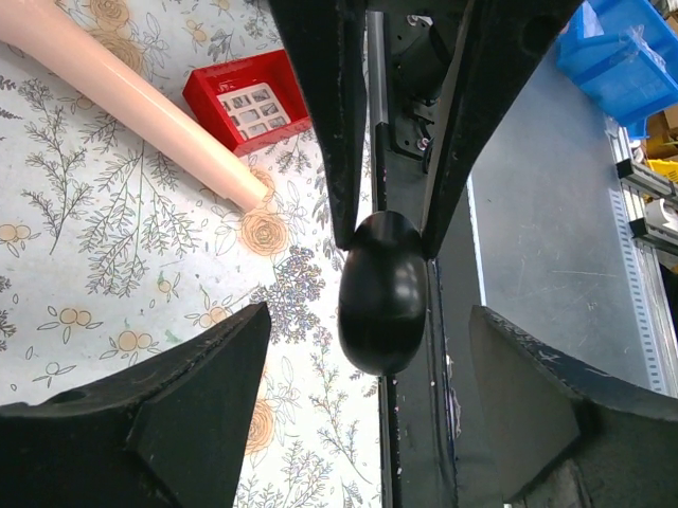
To line the gripper up with the red box at (230,76), it needs to move 11.7 centimetres to the left.
The approach depth from the fingertips to the pink microphone at (27,23) is about 20.6 centimetres.
The forward distance from the fingertips along the gripper's pointing direction to the red box at (230,76) is 27.5 centimetres.
